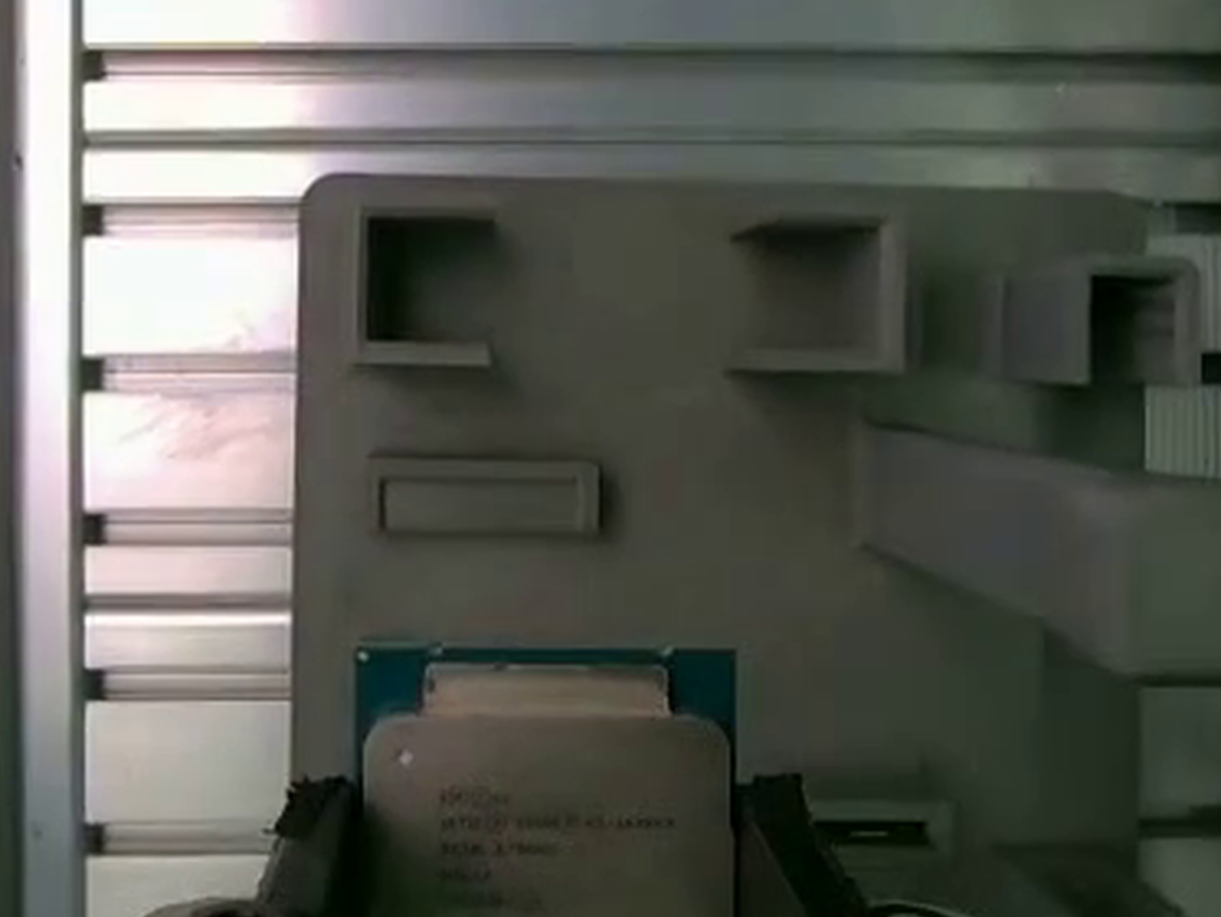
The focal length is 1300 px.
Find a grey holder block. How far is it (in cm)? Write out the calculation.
Position in the image: (1157, 578)
Endpoints: (1058, 638), (1085, 466)
Apparent size = sqrt((1085 - 1058)^2 + (638 - 466)^2) = 174 px
Real size ≈ 2.8 cm
Depth = focal length * real size / apparent size = 1300 * 2.8 / 174 = 20.9 cm
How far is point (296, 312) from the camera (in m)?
0.333
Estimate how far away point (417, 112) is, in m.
0.336
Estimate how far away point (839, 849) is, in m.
0.304
